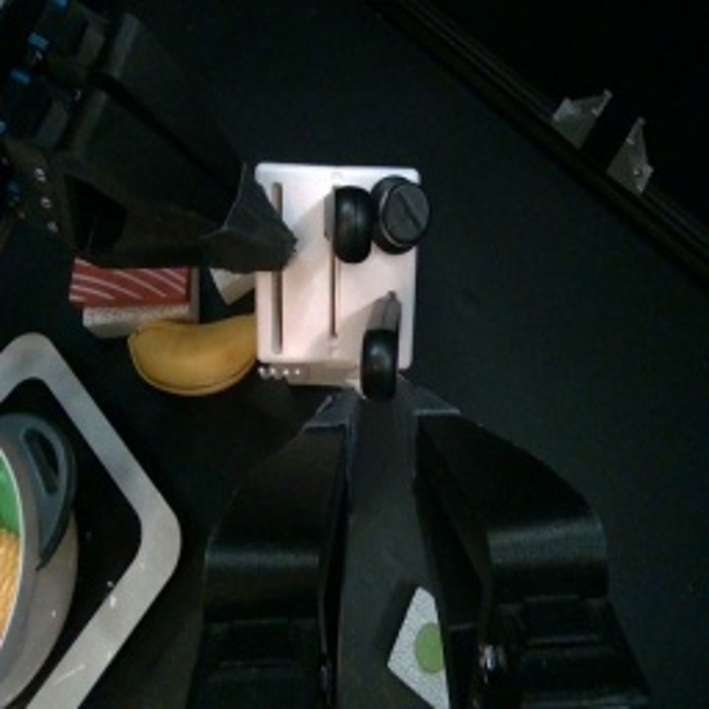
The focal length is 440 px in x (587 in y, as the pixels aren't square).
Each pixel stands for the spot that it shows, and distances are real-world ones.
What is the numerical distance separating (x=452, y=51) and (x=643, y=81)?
0.477 feet

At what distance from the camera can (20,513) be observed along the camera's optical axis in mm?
187

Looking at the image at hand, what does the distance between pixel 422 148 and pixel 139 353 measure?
24.1cm

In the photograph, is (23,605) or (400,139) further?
(400,139)

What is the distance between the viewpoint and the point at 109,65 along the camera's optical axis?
0.421 feet

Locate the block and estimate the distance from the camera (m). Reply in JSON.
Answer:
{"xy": [311, 306], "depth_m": 0.186}

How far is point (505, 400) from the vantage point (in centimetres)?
29.3

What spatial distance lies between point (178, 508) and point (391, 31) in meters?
0.342

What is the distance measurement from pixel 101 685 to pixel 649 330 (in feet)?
1.285

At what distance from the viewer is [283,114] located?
364mm

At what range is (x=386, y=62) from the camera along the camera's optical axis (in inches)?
14.82

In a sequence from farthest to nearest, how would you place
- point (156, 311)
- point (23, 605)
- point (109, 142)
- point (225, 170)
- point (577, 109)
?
1. point (577, 109)
2. point (156, 311)
3. point (23, 605)
4. point (225, 170)
5. point (109, 142)

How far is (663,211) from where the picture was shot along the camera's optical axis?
320mm

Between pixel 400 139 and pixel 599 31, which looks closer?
pixel 599 31

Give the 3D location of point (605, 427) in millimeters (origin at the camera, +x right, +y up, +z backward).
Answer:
(166, -36, -285)

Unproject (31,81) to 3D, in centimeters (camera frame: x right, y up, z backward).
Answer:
(-9.4, 6.0, -12.5)

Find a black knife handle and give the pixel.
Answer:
(378, 350)

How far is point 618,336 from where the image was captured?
302 mm

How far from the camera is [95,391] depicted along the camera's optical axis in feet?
0.986
